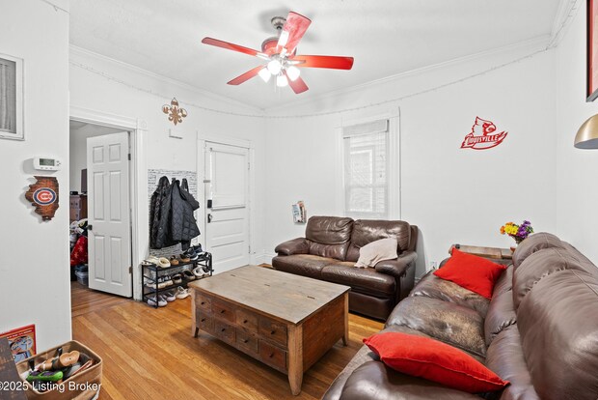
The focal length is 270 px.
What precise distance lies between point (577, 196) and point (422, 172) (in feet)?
4.95

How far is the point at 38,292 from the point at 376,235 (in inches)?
124

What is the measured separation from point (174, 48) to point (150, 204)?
1787 mm

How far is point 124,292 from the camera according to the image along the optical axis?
11.0 ft

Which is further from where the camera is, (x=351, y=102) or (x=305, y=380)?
(x=351, y=102)

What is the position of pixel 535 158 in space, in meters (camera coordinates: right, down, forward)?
(2.41, -0.42, 2.75)

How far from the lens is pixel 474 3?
2161 mm

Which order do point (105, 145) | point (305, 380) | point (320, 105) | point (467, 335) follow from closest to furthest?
point (467, 335) → point (305, 380) → point (105, 145) → point (320, 105)

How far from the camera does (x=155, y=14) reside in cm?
229

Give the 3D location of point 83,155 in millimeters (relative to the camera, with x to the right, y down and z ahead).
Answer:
(-4048, -845, 5196)

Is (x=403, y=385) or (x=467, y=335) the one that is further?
(x=467, y=335)

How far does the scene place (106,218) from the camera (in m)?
3.49

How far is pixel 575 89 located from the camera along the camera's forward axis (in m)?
2.05

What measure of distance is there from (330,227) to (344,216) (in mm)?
346

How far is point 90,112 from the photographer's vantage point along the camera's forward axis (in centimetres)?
286

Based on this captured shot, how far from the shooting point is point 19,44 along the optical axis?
6.08 feet

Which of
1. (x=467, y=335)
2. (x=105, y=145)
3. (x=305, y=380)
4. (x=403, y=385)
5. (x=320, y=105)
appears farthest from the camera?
(x=320, y=105)

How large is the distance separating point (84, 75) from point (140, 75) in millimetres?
586

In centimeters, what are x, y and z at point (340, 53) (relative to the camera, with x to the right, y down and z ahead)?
(45, -157, 292)

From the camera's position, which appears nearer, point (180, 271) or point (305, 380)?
point (305, 380)

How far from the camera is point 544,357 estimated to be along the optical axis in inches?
32.6

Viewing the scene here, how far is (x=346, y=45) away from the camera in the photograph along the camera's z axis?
277 centimetres

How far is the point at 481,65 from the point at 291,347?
11.2 ft
